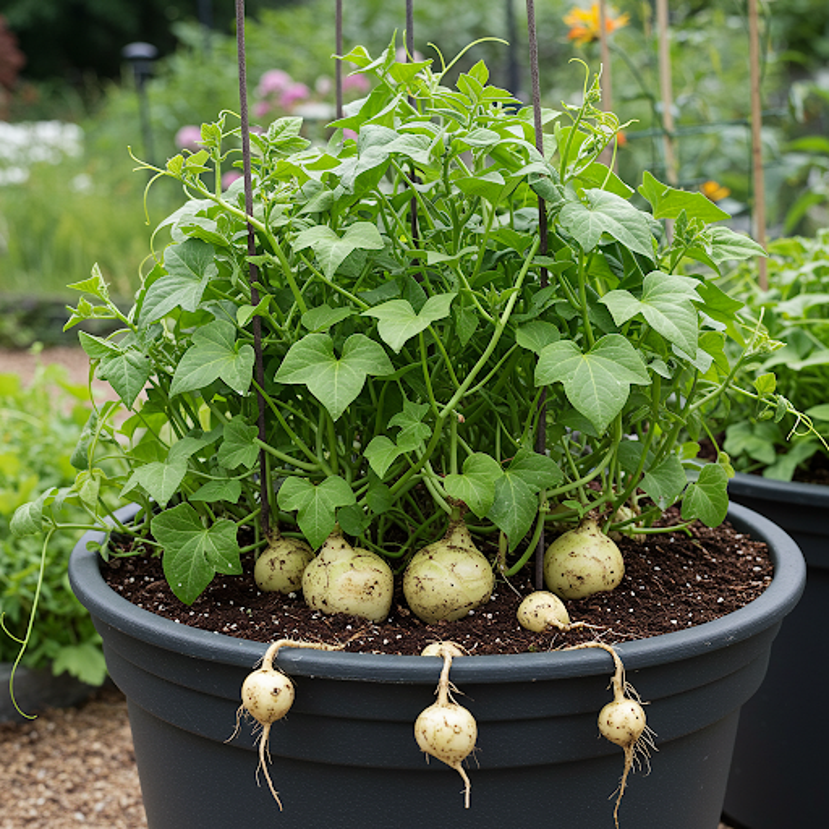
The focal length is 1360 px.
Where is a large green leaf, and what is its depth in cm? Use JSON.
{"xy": [332, 369], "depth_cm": 99.7}
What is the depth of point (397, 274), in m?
1.072
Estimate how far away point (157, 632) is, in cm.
98.1
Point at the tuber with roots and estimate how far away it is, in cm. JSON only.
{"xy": [447, 721], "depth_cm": 89.2}
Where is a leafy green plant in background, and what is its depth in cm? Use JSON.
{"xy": [408, 339], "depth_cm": 108.3}
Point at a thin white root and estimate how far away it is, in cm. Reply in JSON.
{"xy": [264, 763], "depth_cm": 97.0}
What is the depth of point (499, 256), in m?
1.095
